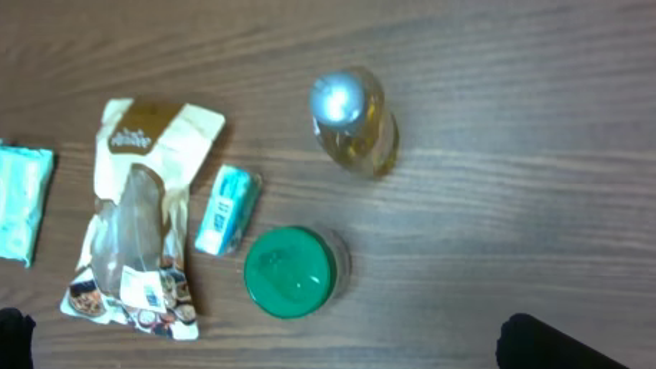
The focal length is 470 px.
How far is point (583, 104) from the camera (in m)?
0.361
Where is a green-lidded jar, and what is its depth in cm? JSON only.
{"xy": [299, 264], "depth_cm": 33.2}
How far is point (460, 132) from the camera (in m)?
0.387
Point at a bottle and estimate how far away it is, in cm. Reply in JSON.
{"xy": [356, 129], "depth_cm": 27.4}
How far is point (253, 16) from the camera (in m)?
0.462
